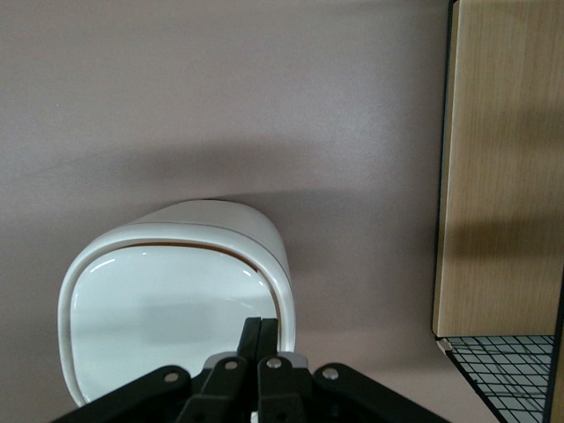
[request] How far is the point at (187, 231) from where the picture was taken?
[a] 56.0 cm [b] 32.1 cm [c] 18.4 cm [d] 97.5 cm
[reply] [c]
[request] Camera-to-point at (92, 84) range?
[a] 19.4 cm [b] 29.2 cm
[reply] [b]
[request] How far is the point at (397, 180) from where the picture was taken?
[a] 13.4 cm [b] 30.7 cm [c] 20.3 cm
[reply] [b]
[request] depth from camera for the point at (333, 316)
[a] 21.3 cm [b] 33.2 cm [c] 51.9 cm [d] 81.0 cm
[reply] [b]
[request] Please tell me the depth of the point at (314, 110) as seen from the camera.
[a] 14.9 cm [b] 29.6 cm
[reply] [b]
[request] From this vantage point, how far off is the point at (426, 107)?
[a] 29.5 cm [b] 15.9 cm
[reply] [a]
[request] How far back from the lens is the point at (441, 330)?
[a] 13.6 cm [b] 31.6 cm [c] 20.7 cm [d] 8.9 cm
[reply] [b]
